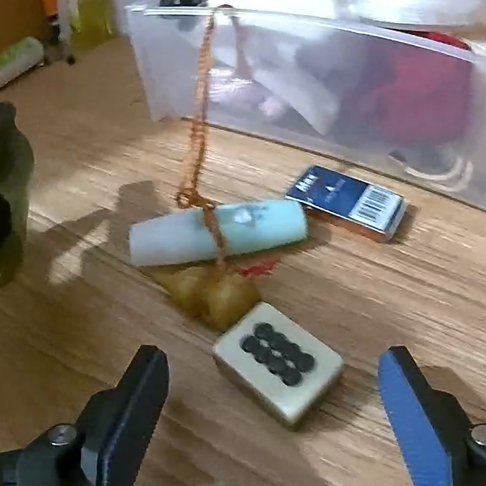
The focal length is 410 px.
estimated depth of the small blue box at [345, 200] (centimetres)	17.4
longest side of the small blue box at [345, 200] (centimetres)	5.0
